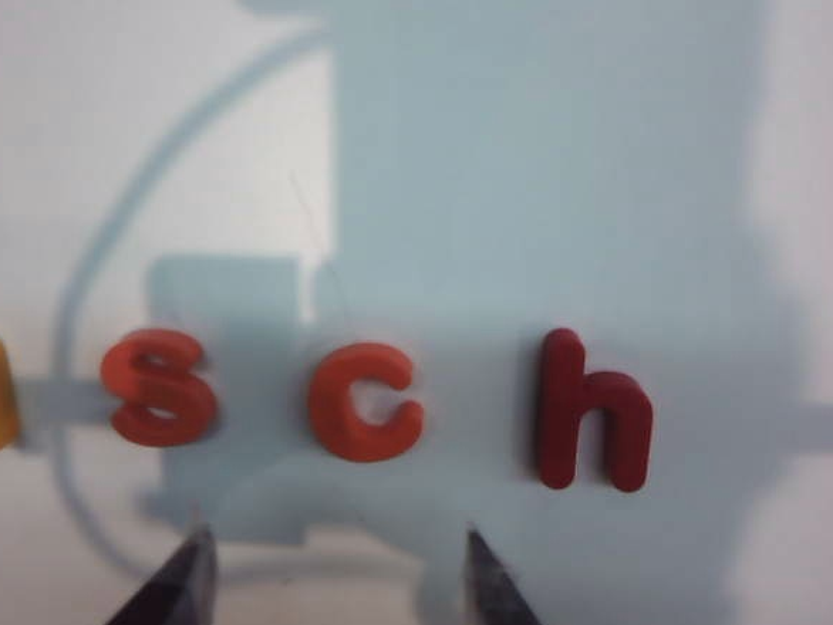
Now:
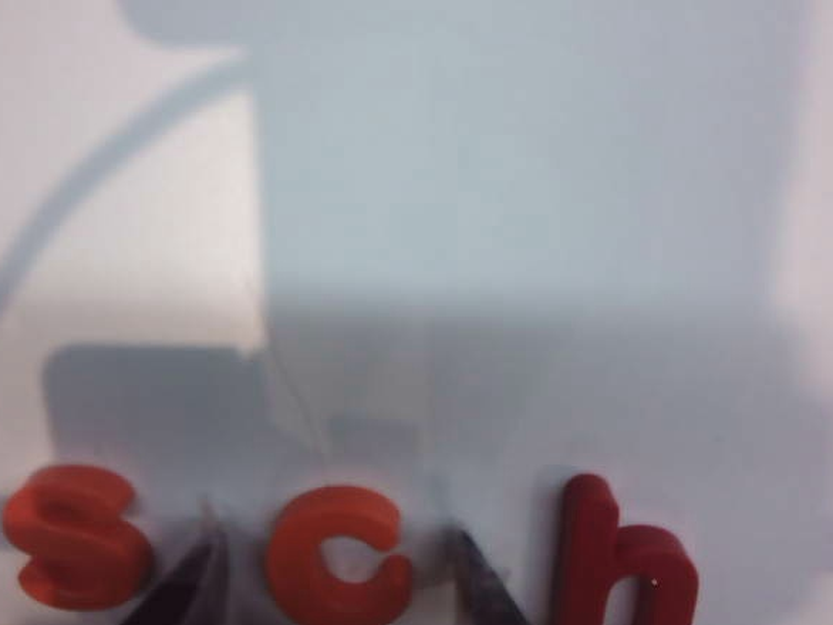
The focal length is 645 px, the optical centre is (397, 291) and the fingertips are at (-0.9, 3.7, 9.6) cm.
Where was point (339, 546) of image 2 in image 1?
[365, 387]
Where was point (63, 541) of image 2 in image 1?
[147, 387]
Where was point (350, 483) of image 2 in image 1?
[375, 341]
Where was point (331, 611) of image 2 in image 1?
[358, 442]
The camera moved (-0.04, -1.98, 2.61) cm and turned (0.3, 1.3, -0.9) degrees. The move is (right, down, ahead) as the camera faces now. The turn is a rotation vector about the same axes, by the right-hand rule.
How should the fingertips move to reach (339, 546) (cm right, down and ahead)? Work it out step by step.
Match in image 1: (365, 387)
Lens distortion: small
Without the rotation = (365, 387) rotated by (-0.3, -1.3, 0.9) degrees = (349, 390)
Shift in y = 390 - 546 = -156 px
Pixels from centre = 390 - 291 = 99 px
Depth = (focal length · move down - pixels from centre · move ahead) / shift = (645 · (-1.98) - 99 · 2.61) / (-156) = (-1277.1 - 258.39) / (-156) = -1535.49 / (-156) = 9.8 cm
Right of the camera = (x - centre x) · depth / focal length = (339 - 397) · 9.8 / 645 = -0.9 cm
Down from the camera = (y - centre y) · depth / focal length = (546 - 291) · 9.8 / 645 = 3.9 cm
From the fingertips = (right, down, depth) - fingertips = (-0.9, 3.9, 9.8) - (-0.9, 3.7, 9.6) = (0.0, 0.2, 0.2) cm
Between the fingers? yes
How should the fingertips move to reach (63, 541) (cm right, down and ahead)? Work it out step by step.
Match in image 1: (147, 387)
Lens distortion: small
Without the rotation = (147, 387) rotated by (-0.3, -1.3, 0.9) degrees = (128, 387)
Shift in y = 387 - 541 = -154 px
Pixels from centre = 387 - 291 = 96 px
Depth = (focal length · move down - pixels from centre · move ahead) / shift = (645 · (-1.98) - 96 · 2.61) / (-154) = (-1277.1 - 250.56) / (-154) = -1527.66 / (-154) = 9.9 cm
Right of the camera = (x - centre x) · depth / focal length = (63 - 397) · 9.9 / 645 = -5.1 cm
Down from the camera = (y - centre y) · depth / focal length = (541 - 291) · 9.9 / 645 = 3.8 cm
From the fingertips = (right, down, depth) - fingertips = (-5.1, 3.8, 9.9) - (-0.9, 3.7, 9.6) = (-4.2, 0.1, 0.3) cm
Between the fingers? maybe
